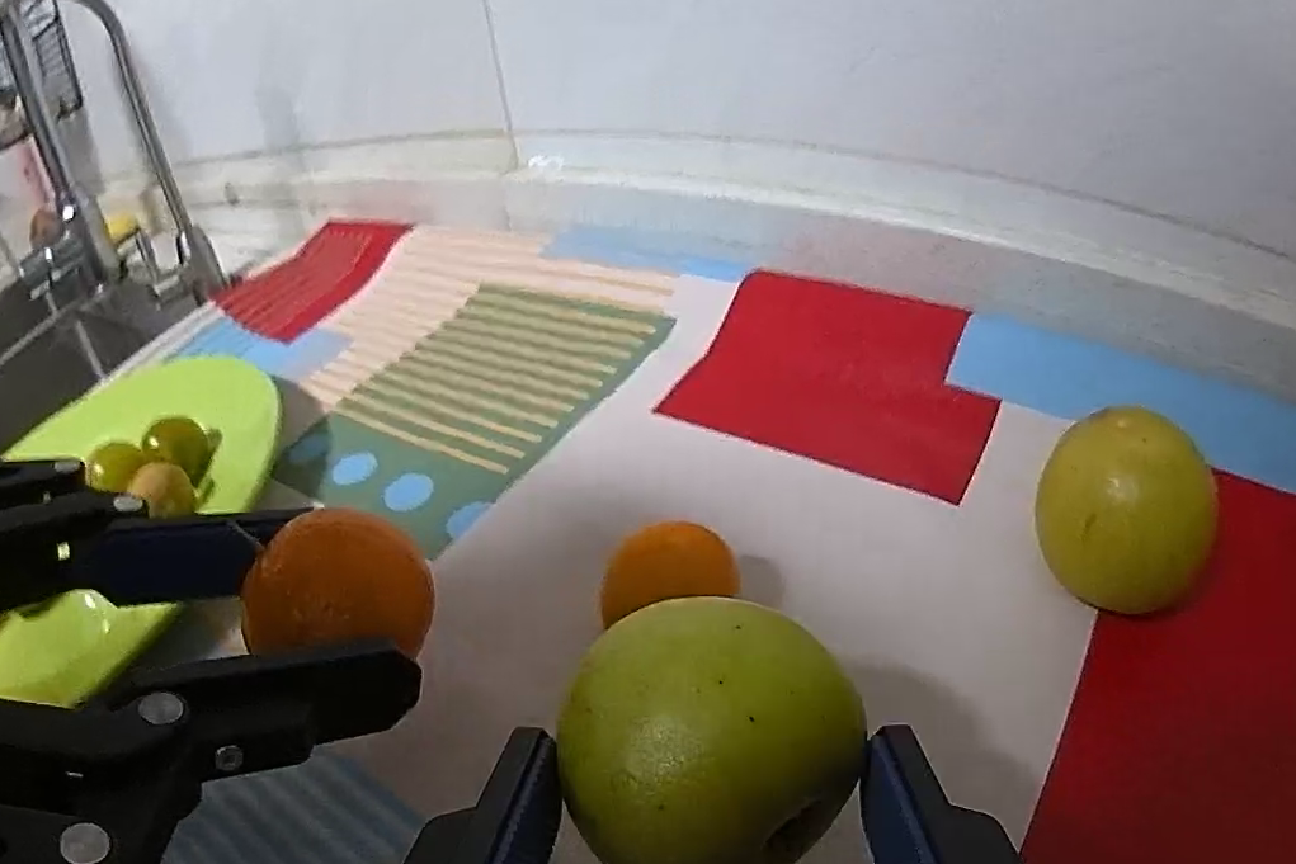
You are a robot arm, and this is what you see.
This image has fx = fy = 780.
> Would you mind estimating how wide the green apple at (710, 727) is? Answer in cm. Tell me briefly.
Approximately 4.5 centimetres.
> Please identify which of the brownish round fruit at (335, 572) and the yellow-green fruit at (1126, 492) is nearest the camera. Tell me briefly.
That's the brownish round fruit.
